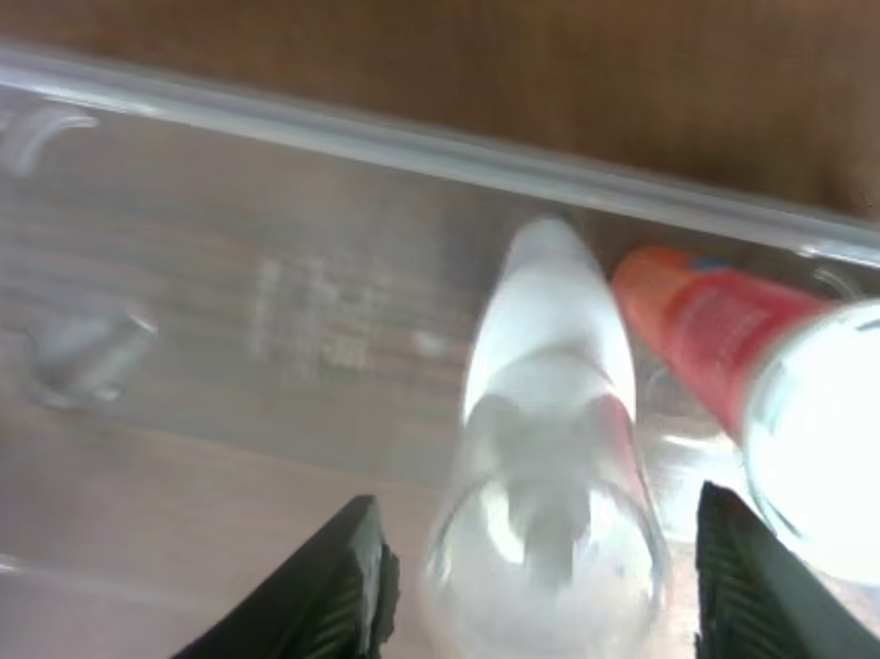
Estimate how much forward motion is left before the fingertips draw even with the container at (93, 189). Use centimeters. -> About 13.8 cm.
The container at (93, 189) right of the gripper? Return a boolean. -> False
